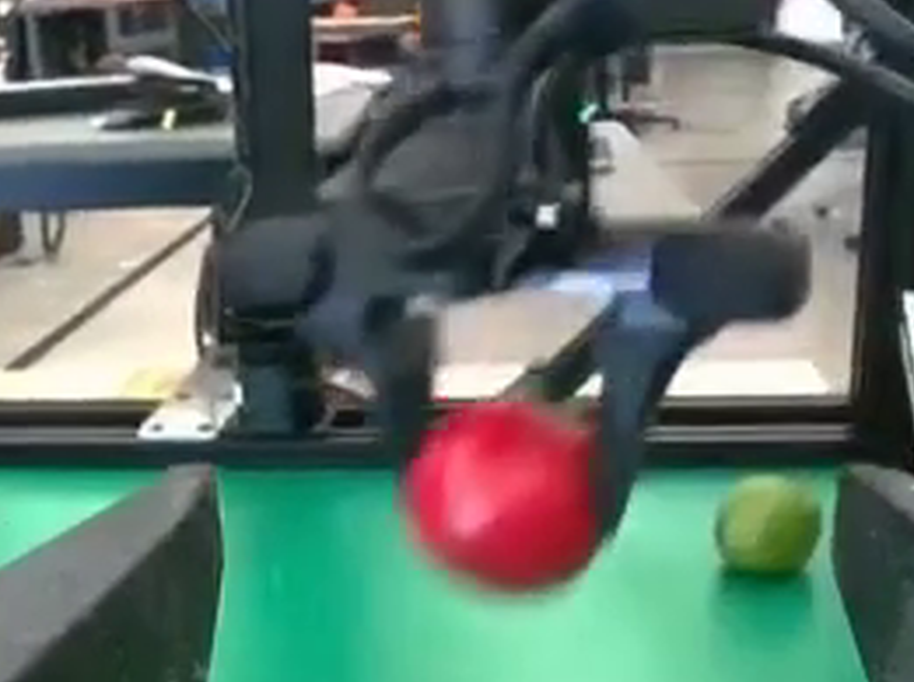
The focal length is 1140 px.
[request] Tell me the width of the red tomato in the real world. Measure in meters. Format: JSON
[reply] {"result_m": 0.062}
[request] If I'm looking through this camera, how far away is the yellow-green round fruit? Measure in meters. Format: JSON
[reply] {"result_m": 0.539}
[request] Give an estimate of the distance between the red tomato at <502, 466> and the yellow-green round fruit at <775, 512>. Measure in meters. Format: JSON
[reply] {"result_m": 0.228}
